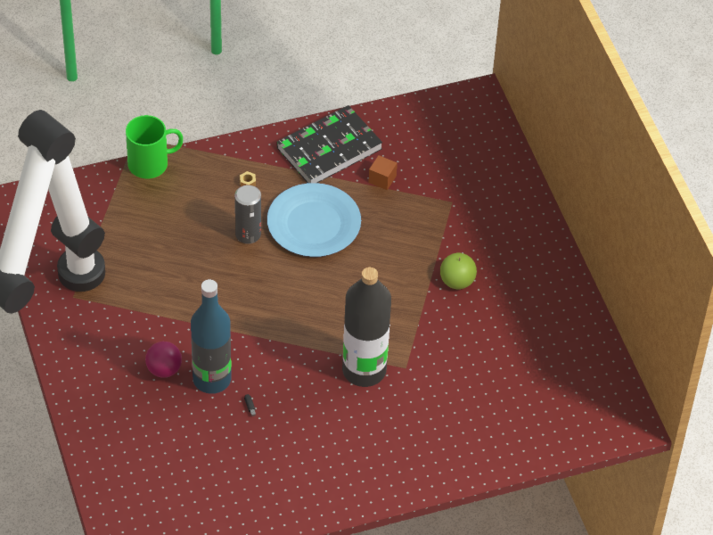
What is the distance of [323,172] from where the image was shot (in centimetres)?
513.8

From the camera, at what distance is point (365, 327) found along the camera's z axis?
4678 millimetres

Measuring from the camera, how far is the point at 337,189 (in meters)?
5.121

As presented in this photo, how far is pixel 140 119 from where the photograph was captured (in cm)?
511.0

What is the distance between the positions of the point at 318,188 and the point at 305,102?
114.9 cm

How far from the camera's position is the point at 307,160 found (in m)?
5.158

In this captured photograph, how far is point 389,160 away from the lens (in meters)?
5.136

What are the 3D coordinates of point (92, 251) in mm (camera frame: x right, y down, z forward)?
(-527, -33, 4879)

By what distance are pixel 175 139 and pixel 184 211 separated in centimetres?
108.6

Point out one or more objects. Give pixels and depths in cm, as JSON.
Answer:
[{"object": "cube", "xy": [382, 172], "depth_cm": 511.5}, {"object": "mug", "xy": [149, 146], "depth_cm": 506.2}]

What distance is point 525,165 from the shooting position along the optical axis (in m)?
5.197

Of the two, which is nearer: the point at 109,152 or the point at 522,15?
the point at 522,15

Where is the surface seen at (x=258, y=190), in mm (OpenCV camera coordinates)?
(-198, -156, 4962)

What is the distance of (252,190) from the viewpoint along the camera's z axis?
4.959m

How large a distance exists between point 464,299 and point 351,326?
14.33 inches

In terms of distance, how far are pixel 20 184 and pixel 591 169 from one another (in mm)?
1134

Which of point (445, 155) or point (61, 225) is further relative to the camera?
point (445, 155)

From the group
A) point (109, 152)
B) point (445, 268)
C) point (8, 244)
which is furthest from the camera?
point (109, 152)
